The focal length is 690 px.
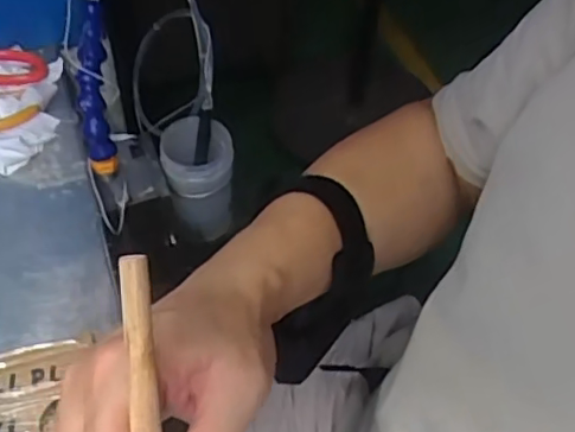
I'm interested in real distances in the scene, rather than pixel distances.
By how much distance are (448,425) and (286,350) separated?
10.4 centimetres

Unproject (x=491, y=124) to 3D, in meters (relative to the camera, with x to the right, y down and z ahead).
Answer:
(0.105, -0.048, 0.357)

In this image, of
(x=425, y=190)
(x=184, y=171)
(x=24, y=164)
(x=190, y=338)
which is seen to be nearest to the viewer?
(x=190, y=338)

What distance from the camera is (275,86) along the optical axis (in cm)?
172.4

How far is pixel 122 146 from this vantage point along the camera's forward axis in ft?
2.342

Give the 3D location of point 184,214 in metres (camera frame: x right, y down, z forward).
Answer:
(-0.110, -0.002, 0.737)

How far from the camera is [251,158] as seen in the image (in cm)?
177.0

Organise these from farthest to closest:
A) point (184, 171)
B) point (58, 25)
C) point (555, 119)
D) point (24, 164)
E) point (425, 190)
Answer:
1. point (58, 25)
2. point (184, 171)
3. point (24, 164)
4. point (425, 190)
5. point (555, 119)

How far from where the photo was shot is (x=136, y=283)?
0.236 m

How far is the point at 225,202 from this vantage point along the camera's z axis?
2.417 feet

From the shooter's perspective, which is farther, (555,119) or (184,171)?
(184,171)

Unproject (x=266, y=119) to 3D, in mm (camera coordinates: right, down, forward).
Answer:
(-54, -246, 1741)

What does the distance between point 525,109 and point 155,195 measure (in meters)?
0.430

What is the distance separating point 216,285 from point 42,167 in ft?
1.179

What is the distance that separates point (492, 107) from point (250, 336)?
0.174 metres

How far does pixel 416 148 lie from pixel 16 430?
320 millimetres

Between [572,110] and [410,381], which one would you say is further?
[410,381]

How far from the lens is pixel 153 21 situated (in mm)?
804

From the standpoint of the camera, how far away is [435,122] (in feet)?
1.464

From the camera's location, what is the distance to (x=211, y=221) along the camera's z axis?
29.85 inches

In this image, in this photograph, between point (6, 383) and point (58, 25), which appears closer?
point (6, 383)

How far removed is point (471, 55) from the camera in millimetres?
1561

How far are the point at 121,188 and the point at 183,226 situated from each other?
0.374 feet
